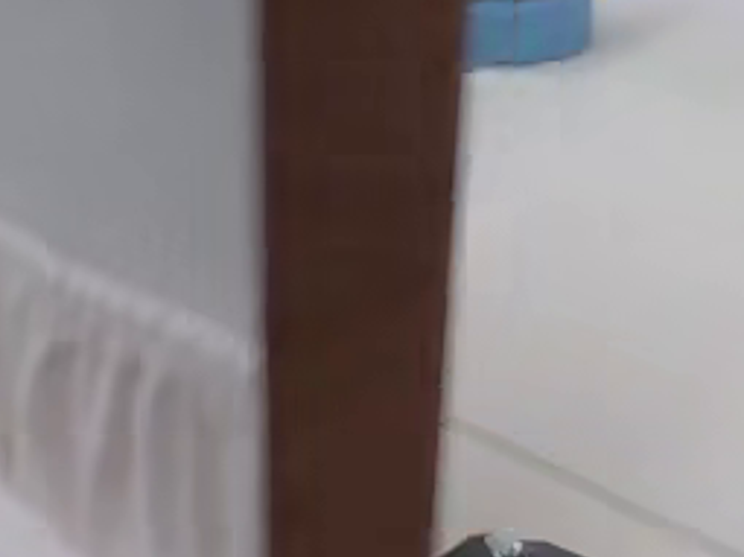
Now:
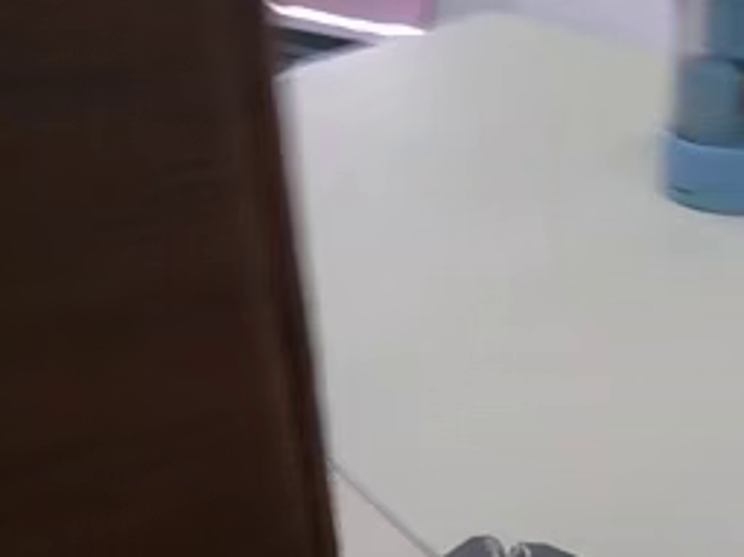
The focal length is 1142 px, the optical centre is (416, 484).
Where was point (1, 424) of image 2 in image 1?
moved
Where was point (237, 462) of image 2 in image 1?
moved
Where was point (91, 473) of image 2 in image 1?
moved
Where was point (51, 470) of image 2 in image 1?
moved
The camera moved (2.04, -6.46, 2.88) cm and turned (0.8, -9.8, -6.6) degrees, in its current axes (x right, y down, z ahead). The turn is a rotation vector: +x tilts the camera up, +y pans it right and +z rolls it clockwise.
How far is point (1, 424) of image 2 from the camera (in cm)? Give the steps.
In image 1: it moved, so can't triangulate
Depth ≈ 6.6 cm
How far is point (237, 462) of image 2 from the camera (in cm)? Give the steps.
In image 1: it moved, so can't triangulate
Depth ≈ 7.1 cm
